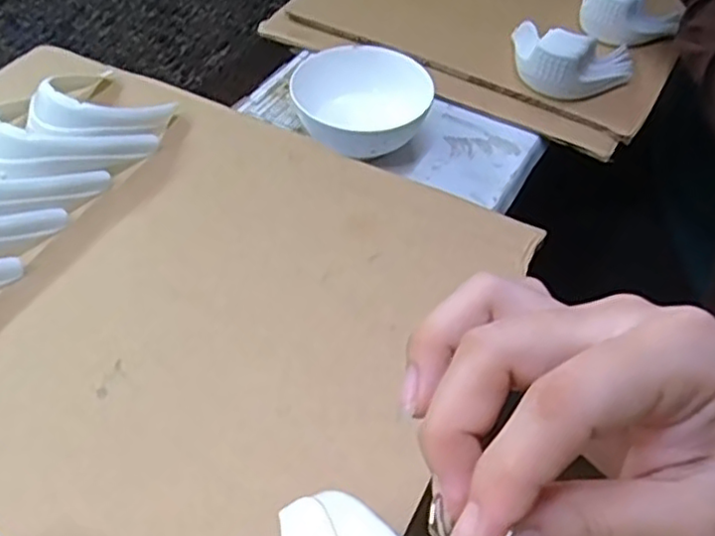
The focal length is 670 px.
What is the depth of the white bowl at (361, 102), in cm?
58.6
